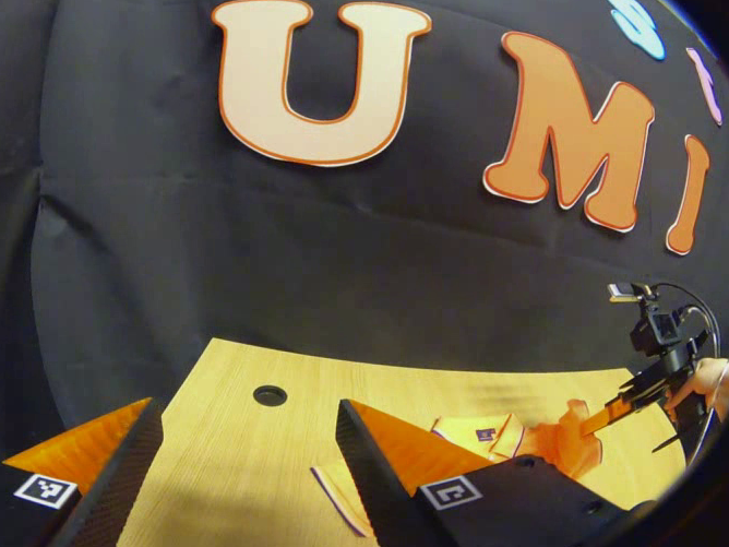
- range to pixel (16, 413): 13 in.
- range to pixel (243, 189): 20 in.
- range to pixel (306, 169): 20 in.
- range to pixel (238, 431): 17 in.
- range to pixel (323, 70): 17 in.
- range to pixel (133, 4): 12 in.
